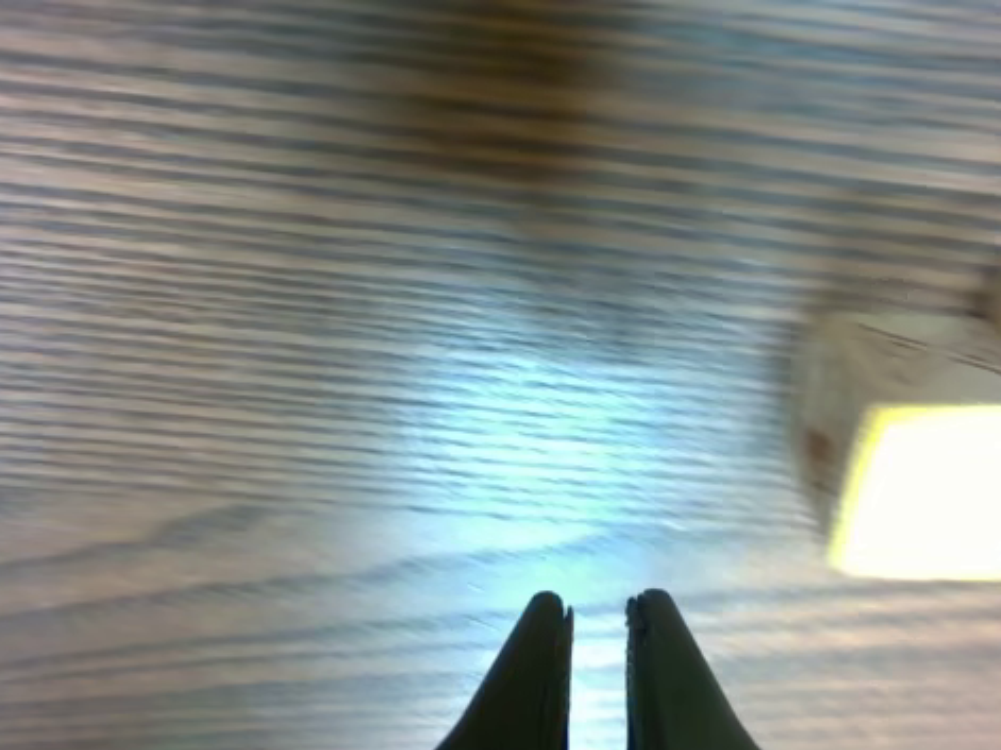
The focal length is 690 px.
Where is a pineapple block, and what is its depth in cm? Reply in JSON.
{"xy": [934, 413], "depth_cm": 8.8}
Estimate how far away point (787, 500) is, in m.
0.14
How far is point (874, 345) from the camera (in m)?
0.10
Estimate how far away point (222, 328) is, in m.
0.12
